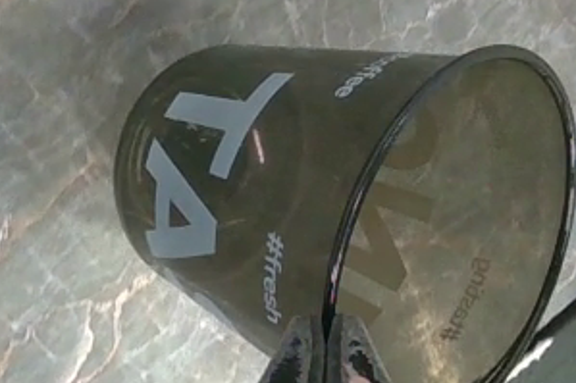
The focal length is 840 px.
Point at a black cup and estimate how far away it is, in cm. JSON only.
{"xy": [343, 179], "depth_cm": 14.4}
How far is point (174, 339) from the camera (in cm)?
26.6
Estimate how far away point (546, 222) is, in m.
0.198
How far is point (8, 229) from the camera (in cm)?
22.5
